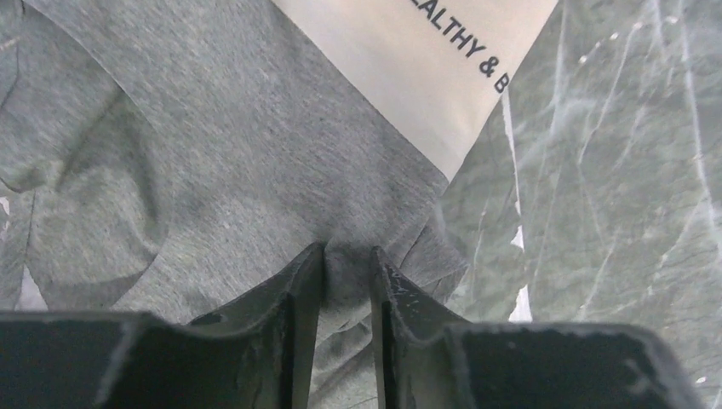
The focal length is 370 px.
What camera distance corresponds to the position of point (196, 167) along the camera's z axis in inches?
5.96

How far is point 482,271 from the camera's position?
166 millimetres

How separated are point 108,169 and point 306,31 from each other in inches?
3.94

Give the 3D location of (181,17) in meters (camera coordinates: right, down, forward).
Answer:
(-0.066, -0.070, 0.135)

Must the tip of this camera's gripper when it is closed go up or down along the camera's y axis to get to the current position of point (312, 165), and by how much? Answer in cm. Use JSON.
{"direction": "up", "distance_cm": 3.4}

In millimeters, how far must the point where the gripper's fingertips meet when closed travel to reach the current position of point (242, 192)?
50

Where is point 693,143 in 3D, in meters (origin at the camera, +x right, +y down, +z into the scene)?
(0.136, -0.026, 0.148)

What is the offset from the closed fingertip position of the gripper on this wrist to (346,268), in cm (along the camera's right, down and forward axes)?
(0.1, 0.9, 0.7)

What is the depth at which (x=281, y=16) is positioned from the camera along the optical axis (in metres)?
0.135

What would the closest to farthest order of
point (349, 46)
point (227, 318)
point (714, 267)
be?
point (227, 318), point (349, 46), point (714, 267)

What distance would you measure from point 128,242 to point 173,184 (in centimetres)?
3.9

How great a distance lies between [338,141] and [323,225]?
36mm

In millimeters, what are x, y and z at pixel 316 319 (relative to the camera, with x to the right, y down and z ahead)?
(-15, 40, 129)

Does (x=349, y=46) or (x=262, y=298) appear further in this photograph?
(x=349, y=46)

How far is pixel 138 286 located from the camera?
166mm

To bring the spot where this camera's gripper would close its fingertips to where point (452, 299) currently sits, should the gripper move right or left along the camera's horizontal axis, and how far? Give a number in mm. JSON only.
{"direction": "right", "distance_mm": 49}

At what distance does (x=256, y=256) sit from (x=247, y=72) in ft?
0.249

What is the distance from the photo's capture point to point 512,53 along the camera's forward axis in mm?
140

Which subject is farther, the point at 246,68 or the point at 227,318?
the point at 246,68

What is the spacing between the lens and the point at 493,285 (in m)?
0.168

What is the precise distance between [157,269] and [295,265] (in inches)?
3.38

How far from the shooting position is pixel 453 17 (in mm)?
135

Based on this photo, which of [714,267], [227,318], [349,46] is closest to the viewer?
[227,318]

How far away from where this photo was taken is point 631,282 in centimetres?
16.5

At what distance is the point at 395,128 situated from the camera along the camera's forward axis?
144 millimetres

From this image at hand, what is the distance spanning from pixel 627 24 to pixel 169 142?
184 mm
